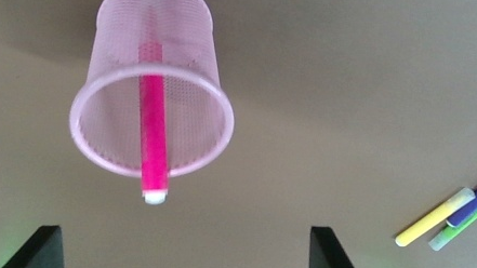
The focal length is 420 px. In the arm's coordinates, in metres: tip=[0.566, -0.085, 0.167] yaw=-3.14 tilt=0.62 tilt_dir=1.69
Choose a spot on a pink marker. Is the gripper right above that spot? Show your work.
Pink marker: at (153, 124)
Spot straight below the gripper: (175, 20)
Error right in the picture ≈ -0.016 m
Error up in the picture ≈ -0.012 m
Picture right, in the arm's axes = (cos(yaw), sin(yaw)) = (cos(-3.14), sin(-3.14)) = (-1.000, -0.002)
Picture up, in the arm's axes = (-sin(yaw), cos(yaw)) = (0.002, -1.000)
Move = error right × picture right + error up × picture up = -0.016 × (-1.000, -0.002) + (-0.012) × (0.002, -1.000) = (0.016, 0.012) m
New position = tip + move = (0.566, -0.085) + (0.016, 0.012) = (0.582, -0.073) m
Length of the move = √(0.016² + 0.012²) = 0.02000 m
Lined up (within 0.02 m)? 0.02000 ≥ 0.02, so no
